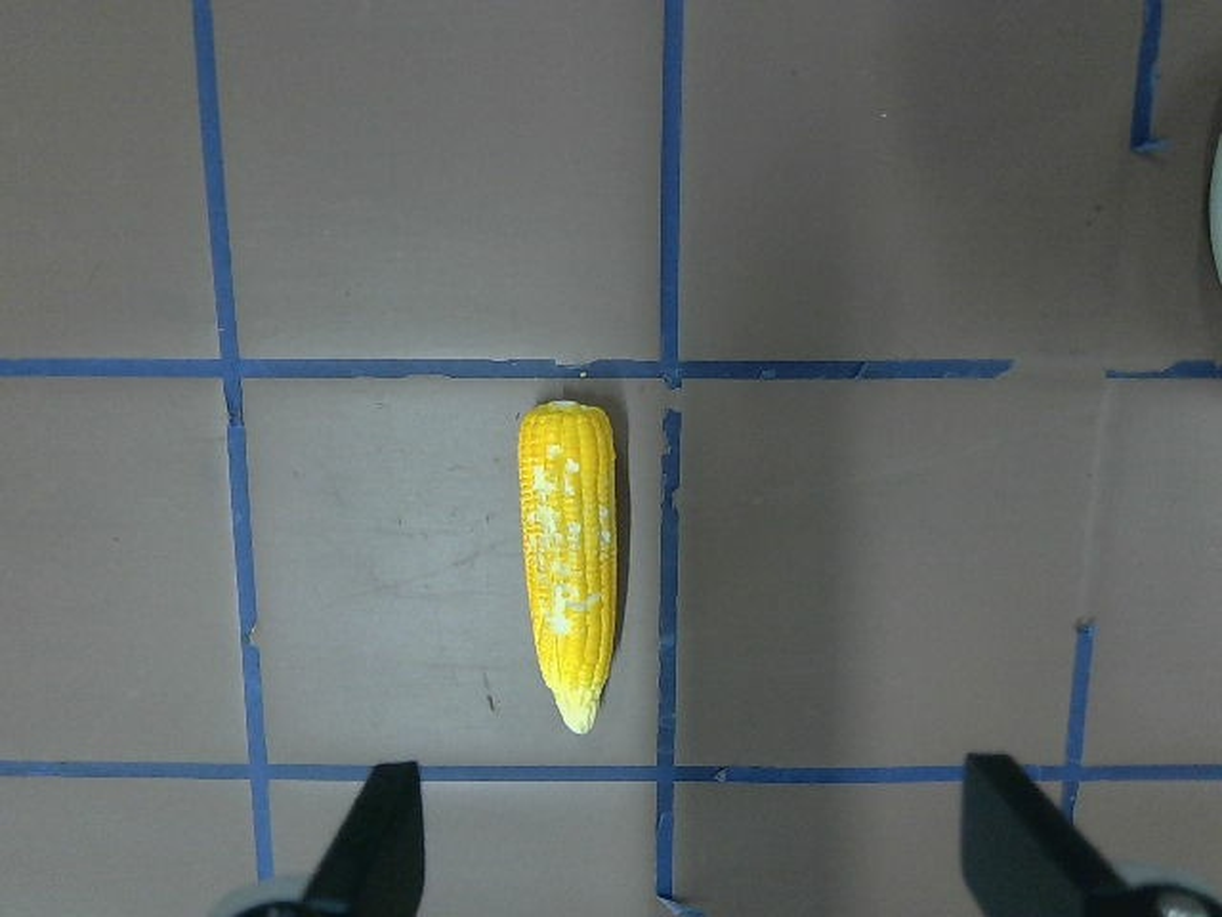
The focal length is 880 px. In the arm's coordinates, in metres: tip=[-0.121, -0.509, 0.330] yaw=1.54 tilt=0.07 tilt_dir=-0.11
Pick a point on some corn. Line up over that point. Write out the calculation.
Corn: pixel (566, 453)
Spot straight below the gripper: (641, 461)
Offset right in the image ≈ -0.038 m
Offset up in the image ≈ 0.012 m
Image right, in the arm's axes = (cos(yaw), sin(yaw)) = (cos(1.54), sin(1.54)) = (0.031, 1.000)
Image up, in the arm's axes = (-sin(yaw), cos(yaw)) = (-1.000, 0.031)
Move = offset right * image right + offset up * image up = -0.038 * (0.031, 1.000) + 0.012 * (-1.000, 0.031) = (-0.013, -0.038) m
Goal = tip + move = (-0.121, -0.509) + (-0.013, -0.038) = (-0.134, -0.547) m
Length of the move = sqrt((-0.013)^2 + (-0.038)^2) = 0.040 m
Lined up before moving (within 0.02 m)? 0.040 >= 0.02, so no
